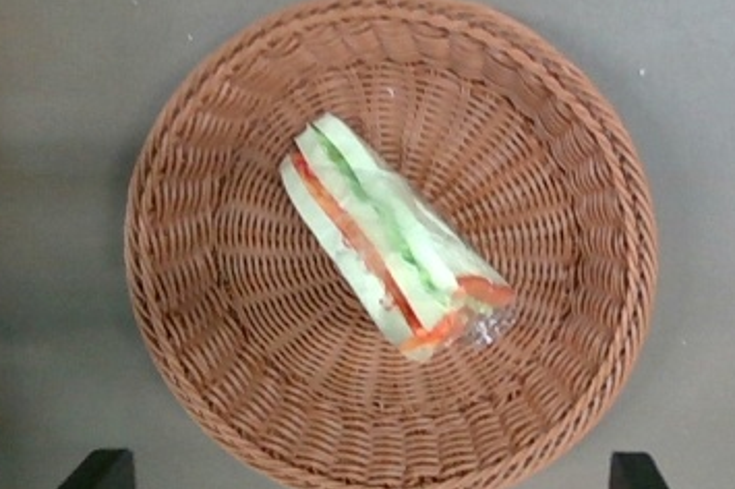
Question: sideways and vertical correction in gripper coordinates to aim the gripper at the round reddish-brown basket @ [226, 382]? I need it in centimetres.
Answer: Left 11.3 cm and down 10.5 cm

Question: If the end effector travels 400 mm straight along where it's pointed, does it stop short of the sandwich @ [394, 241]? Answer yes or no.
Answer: No

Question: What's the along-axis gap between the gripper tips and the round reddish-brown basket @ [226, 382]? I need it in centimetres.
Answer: 30.4 cm

